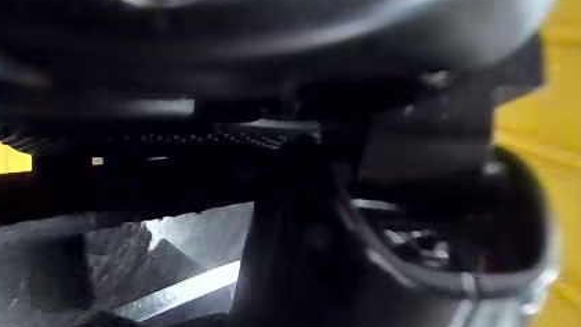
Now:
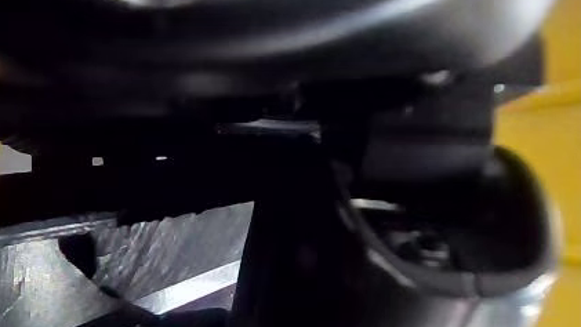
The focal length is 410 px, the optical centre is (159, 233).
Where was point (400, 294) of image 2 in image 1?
on the gripper
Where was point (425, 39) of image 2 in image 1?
on the gripper
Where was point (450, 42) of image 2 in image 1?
on the gripper
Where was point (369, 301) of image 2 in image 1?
on the gripper
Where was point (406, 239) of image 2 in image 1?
on the gripper
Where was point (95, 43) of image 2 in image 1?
on the gripper
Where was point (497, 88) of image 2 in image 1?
on the gripper
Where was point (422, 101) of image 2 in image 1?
on the gripper
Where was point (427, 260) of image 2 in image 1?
on the gripper
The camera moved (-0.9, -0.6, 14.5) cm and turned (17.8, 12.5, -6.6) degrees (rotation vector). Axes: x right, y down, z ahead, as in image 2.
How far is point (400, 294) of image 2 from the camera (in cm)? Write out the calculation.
Match in image 1: it moves with the camera, so can't triangulate
Estimated depth ~ 4.8 cm
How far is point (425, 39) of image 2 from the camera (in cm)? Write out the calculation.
Match in image 1: it moves with the camera, so can't triangulate
Estimated depth ~ 4.6 cm
